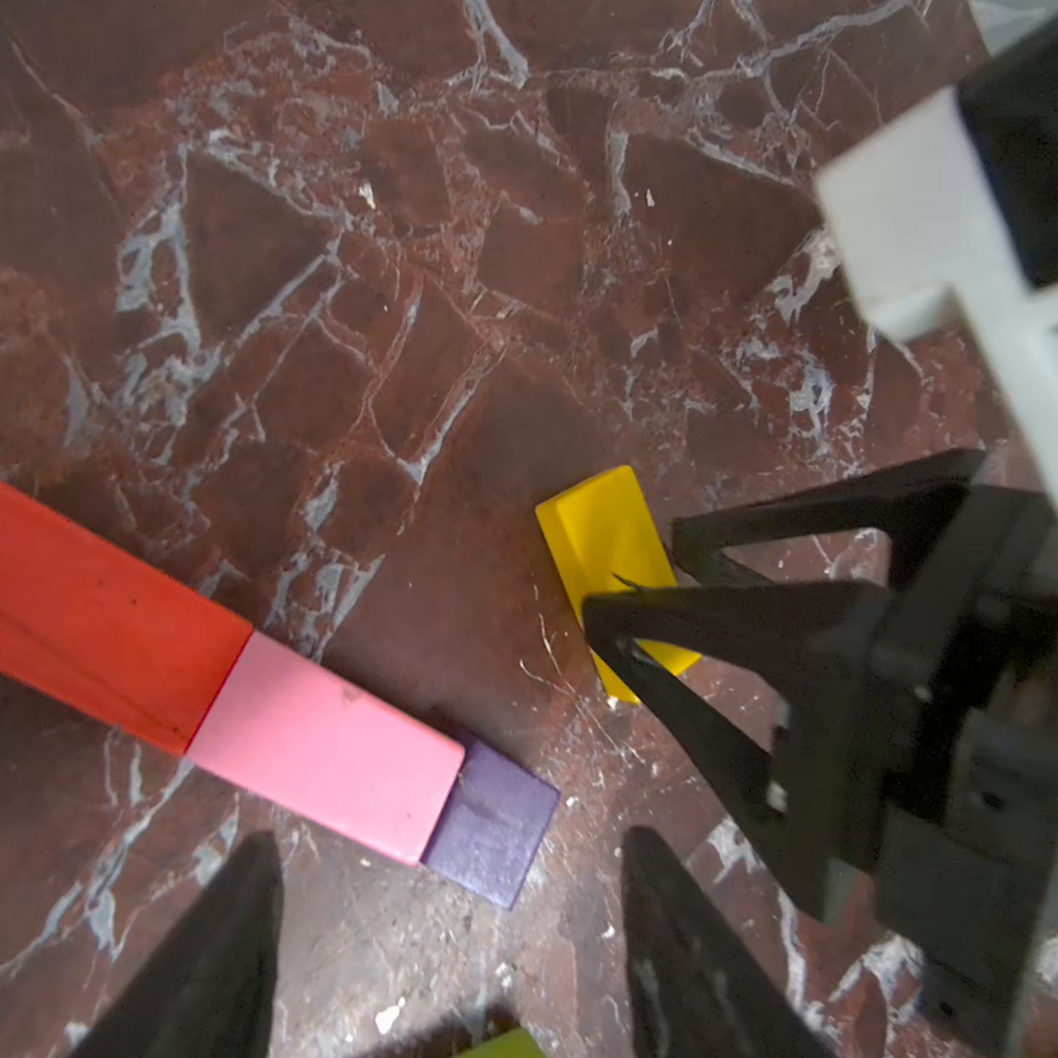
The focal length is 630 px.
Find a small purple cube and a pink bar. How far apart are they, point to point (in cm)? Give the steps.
Small purple cube: pixel (484, 842), depth ≈ 15.7 cm
Pink bar: pixel (298, 737), depth ≈ 14.3 cm
Offset across the image ≈ 5.2 cm
Depth offset = 15.7 − 14.3 = 1.4 cm
Distance = √(offset across the image² + depth offset²) = √(5.2² + 1.4²) = 5.4 cm
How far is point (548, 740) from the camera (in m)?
0.183
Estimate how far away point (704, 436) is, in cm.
21.7
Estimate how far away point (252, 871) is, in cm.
8.5
